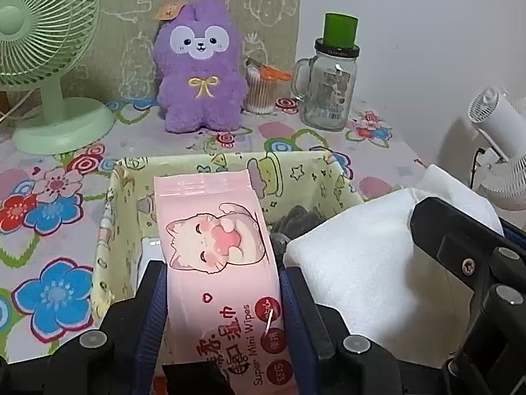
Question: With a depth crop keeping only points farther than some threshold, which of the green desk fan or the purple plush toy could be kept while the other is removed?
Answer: the purple plush toy

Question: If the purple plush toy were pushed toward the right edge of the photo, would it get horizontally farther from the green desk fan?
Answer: yes

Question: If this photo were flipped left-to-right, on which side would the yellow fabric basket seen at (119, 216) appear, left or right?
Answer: right

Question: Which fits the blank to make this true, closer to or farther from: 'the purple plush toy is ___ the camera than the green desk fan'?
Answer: farther from

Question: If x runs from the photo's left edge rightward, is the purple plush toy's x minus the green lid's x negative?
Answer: yes

